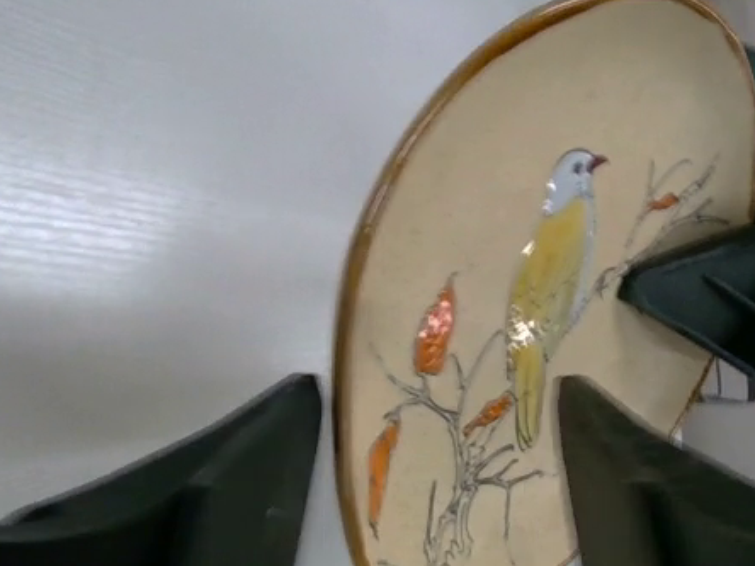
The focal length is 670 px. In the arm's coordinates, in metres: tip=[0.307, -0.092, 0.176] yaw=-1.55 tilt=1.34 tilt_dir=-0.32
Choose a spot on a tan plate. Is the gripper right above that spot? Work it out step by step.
Tan plate: at (590, 138)
Where the gripper would land: (382, 392)
Error right in the image ≈ 0.036 m
Error up in the image ≈ 0.070 m
Image right, in the arm's axes = (cos(yaw), sin(yaw)) = (cos(-1.55), sin(-1.55)) = (0.021, -1.000)
Image up, in the arm's axes = (-sin(yaw), cos(yaw)) = (1.000, 0.021)
Move = error right × image right + error up × image up = 0.036 × (0.021, -1.000) + 0.070 × (1.000, 0.021) = (0.071, -0.035) m
Goal = tip + move = (0.307, -0.092) + (0.071, -0.035) = (0.378, -0.127) m
Distance to move = √(0.071² + (-0.035)²) = 0.079 m
Lined up (within 0.02 m)? 0.079 ≥ 0.02, so no
